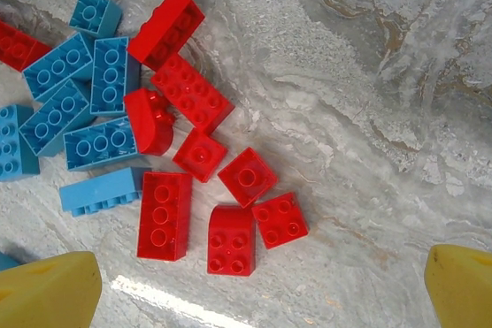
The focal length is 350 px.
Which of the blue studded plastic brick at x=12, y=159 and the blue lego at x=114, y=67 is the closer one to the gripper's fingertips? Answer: blue lego
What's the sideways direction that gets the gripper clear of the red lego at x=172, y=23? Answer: right
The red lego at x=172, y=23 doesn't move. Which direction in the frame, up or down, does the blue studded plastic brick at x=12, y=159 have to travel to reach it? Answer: up
